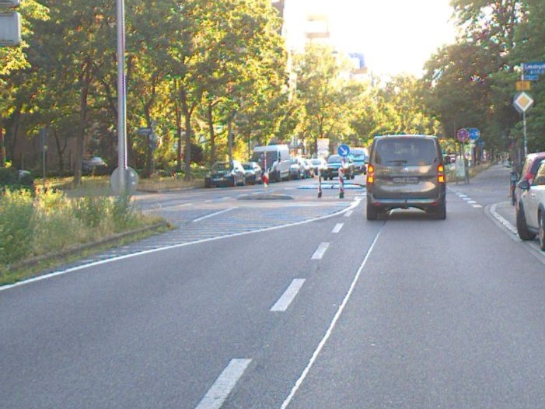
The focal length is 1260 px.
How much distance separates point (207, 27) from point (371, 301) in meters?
58.8

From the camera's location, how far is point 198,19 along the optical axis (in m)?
69.2

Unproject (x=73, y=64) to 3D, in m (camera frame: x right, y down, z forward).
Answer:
(-10.30, -6.95, 66.75)

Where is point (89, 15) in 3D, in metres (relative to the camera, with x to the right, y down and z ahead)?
(-8.85, -8.77, 61.77)

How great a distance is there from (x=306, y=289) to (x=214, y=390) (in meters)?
6.24

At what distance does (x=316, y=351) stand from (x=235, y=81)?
204 ft

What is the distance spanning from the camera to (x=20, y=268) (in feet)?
54.8

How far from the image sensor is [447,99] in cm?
7614

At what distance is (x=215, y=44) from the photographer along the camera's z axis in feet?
252

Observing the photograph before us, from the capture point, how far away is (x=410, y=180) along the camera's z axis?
2804 centimetres

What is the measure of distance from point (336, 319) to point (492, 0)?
65426mm

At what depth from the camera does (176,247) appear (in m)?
21.3

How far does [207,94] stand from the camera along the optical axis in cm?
7949

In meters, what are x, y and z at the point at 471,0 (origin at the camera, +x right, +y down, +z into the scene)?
(11.72, -11.46, 72.96)

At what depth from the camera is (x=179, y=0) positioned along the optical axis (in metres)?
68.3

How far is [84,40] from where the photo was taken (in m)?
68.9
